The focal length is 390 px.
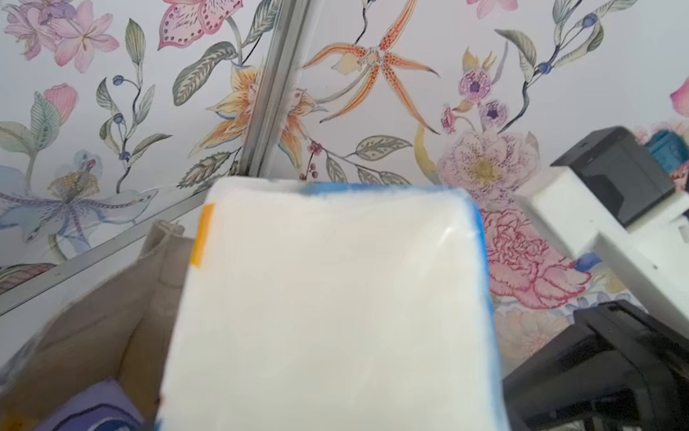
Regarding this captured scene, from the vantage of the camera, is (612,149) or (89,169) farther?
(89,169)

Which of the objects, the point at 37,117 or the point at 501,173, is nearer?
the point at 37,117

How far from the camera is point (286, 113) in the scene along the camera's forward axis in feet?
2.06

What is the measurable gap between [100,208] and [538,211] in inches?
19.78

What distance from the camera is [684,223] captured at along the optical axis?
0.17 meters

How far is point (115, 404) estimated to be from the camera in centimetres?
15.4

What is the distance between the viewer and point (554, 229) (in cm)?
15.9

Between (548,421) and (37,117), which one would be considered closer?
(548,421)

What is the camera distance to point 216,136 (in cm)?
59.4

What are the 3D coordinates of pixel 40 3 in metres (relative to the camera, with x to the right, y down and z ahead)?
(-0.245, -0.160, 0.297)

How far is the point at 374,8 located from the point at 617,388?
461mm

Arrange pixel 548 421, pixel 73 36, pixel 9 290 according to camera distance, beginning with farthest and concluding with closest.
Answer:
pixel 9 290 → pixel 73 36 → pixel 548 421

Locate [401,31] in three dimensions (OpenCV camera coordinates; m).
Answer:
(0.072, -0.221, 0.488)

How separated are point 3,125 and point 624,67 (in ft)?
1.93

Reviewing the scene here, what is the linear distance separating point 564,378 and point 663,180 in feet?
0.29

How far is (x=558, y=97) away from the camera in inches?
17.09

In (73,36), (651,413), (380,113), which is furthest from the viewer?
(380,113)

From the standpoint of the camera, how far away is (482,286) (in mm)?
82

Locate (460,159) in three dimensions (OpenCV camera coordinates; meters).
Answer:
(0.150, -0.071, 0.516)

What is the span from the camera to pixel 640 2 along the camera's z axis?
1.207ft

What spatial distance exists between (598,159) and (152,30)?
41.5cm

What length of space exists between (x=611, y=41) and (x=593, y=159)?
31.9 cm

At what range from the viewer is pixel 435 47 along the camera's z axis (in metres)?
0.48
